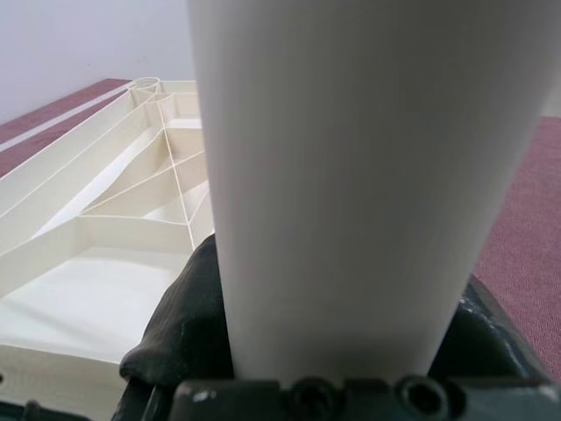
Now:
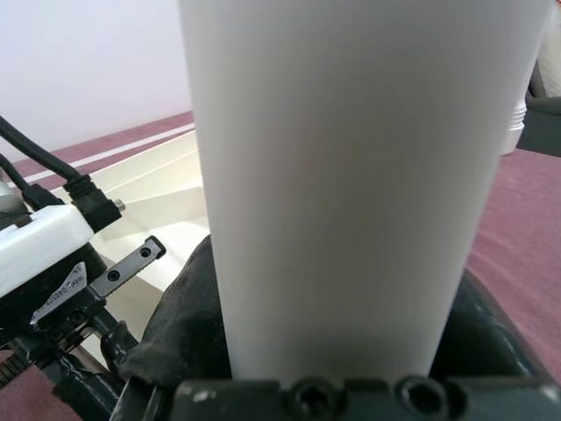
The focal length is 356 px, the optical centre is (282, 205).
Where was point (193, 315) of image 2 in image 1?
on the gripper
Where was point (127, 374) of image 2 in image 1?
on the gripper
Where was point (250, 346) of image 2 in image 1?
moved
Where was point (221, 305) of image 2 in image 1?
moved
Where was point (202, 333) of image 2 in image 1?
on the gripper
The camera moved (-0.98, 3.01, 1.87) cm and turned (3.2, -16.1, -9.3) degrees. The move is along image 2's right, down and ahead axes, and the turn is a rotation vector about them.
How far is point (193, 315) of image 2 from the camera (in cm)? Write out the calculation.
Same point in image 1: it moves with the camera, so can't triangulate
Estimated depth ≈ 6.3 cm
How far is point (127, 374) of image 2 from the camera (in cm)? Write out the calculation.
Same point in image 1: it moves with the camera, so can't triangulate
Estimated depth ≈ 6.4 cm
